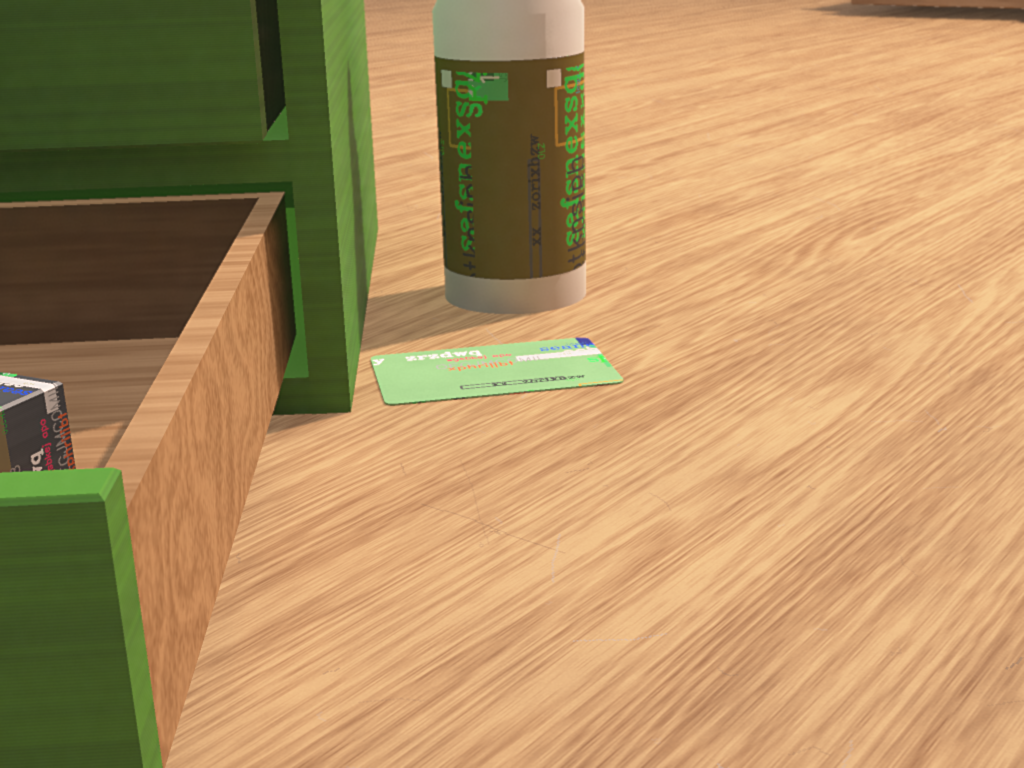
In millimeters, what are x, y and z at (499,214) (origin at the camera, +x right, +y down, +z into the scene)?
(-5, -69, 541)

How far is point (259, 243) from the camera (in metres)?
0.404

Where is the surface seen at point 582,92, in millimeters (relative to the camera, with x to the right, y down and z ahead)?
(29, -121, 546)

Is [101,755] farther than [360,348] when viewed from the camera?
No

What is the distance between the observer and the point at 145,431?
0.259 m

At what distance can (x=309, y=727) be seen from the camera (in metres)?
0.278

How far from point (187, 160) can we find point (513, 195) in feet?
0.516

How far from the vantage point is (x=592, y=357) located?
19.58 inches

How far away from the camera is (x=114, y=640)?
212 mm

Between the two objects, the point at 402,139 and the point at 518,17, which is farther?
the point at 402,139

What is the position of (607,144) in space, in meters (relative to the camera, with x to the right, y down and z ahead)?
(0.068, -0.170, 0.939)

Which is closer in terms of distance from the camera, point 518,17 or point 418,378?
point 418,378

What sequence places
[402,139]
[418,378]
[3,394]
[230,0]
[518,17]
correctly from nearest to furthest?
[3,394] → [230,0] → [418,378] → [518,17] → [402,139]

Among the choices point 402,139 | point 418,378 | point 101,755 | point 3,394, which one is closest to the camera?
point 101,755

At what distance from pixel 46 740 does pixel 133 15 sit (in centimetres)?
24.6

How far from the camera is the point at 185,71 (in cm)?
39.9

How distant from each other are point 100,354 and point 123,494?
26.6 cm

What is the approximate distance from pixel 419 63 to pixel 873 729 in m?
1.272

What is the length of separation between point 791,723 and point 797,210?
48.9 cm

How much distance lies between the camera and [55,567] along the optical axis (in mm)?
207

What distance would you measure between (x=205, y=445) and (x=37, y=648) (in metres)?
0.093

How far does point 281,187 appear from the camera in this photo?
699 mm

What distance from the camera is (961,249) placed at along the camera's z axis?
0.636 m
